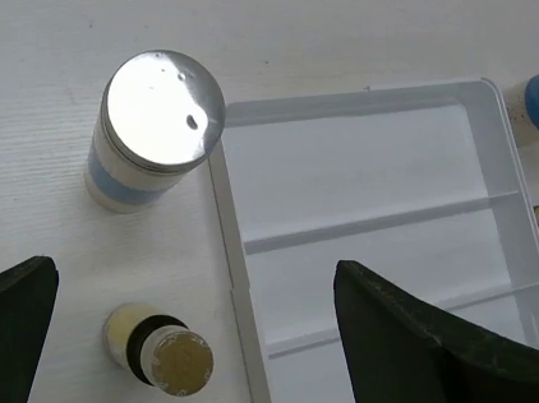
Is the white tray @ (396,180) still farther away than 5in along the line the tool tip is pointing? (yes/no)
Yes.
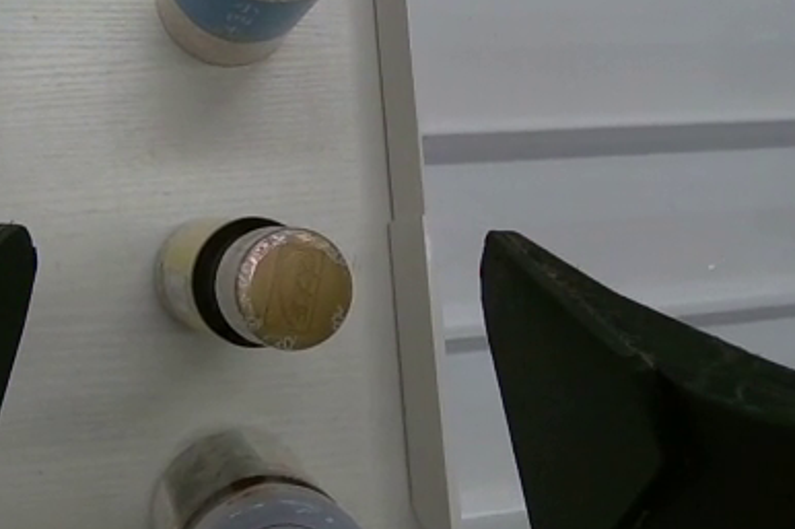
Is the white tray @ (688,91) still farther away than 12in along the line the tool tip is pointing? (yes/no)
No.
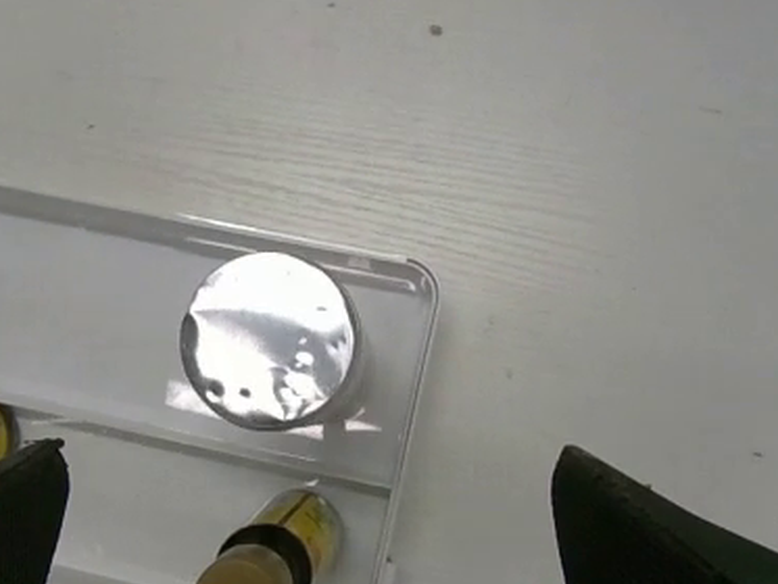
Is the shallow white rectangular tray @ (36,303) still farther away than 10in along the line the tool tip is pointing? (yes/no)
No.
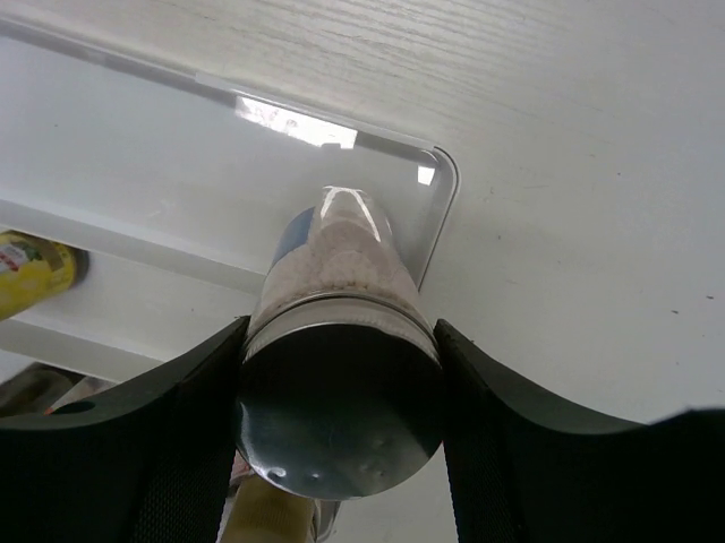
Is the yellow bottle @ (39,268) still farther away than 6in along the line the tool tip is pointing? (yes/no)
No.
